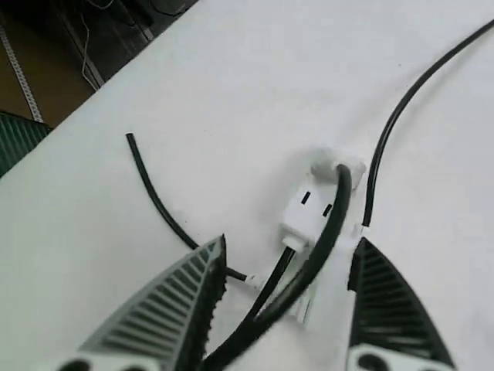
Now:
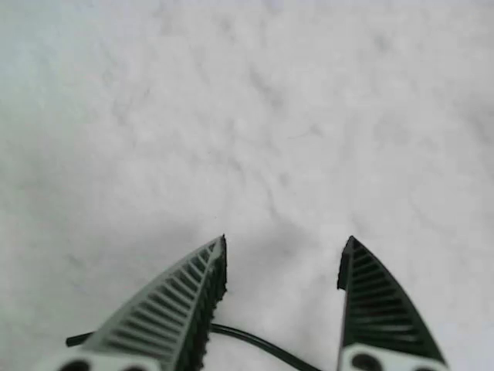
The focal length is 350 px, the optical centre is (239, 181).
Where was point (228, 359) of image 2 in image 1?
out of view
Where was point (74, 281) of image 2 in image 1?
out of view
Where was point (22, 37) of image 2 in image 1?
out of view
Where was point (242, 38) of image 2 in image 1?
out of view
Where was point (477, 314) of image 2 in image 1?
out of view
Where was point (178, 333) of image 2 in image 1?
on the gripper
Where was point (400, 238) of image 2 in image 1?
out of view
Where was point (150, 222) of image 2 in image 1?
out of view
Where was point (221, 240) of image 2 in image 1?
on the gripper
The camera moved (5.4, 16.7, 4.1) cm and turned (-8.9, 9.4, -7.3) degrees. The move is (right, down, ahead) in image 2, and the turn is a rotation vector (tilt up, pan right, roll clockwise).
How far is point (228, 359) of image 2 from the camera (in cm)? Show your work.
In image 1: out of view, so can't triangulate
Depth: about 15.0 cm
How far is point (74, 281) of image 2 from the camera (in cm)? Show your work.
In image 1: out of view, so can't triangulate
Depth: about 15.8 cm
